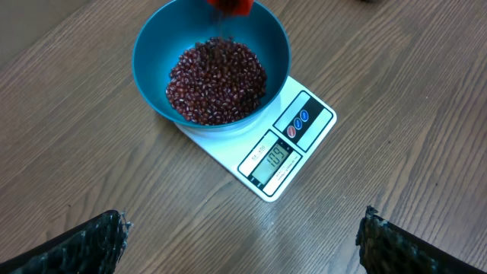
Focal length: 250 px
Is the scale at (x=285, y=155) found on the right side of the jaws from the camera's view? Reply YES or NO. YES
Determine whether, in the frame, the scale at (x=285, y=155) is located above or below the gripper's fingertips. above
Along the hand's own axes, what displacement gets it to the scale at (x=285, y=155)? right 5.2 centimetres; down 8.6 centimetres; forward 20.1 centimetres
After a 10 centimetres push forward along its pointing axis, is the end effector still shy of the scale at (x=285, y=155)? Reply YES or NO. YES
